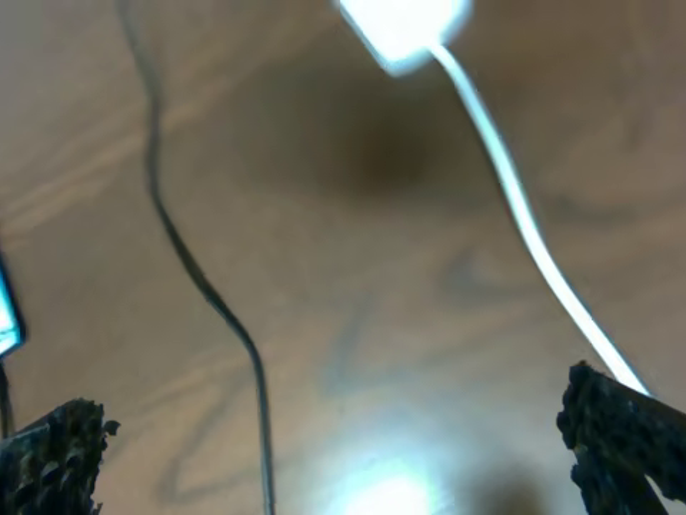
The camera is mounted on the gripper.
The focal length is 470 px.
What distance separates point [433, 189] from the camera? 29.2 centimeters
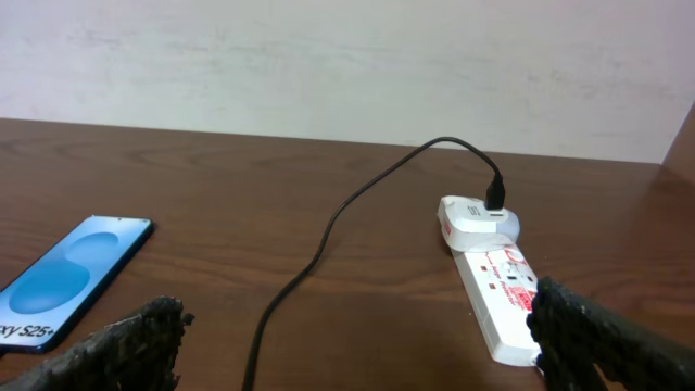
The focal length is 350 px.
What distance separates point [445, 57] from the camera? 54.7 centimeters
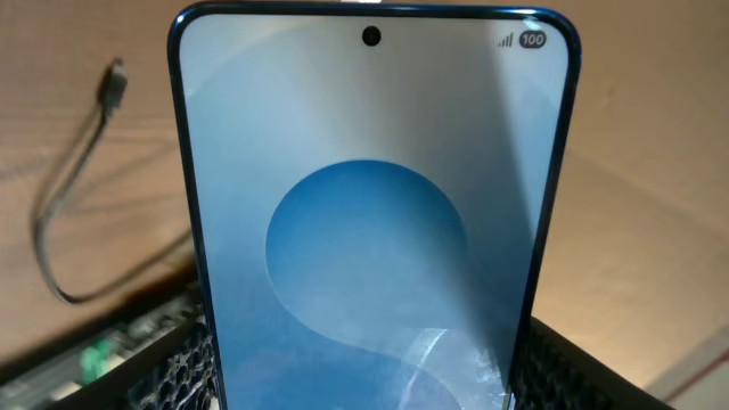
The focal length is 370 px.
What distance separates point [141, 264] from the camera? 39.6 centimeters
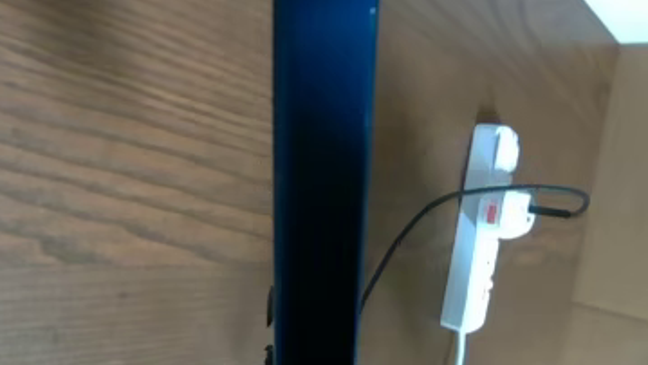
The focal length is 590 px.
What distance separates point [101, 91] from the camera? 28.0 centimeters
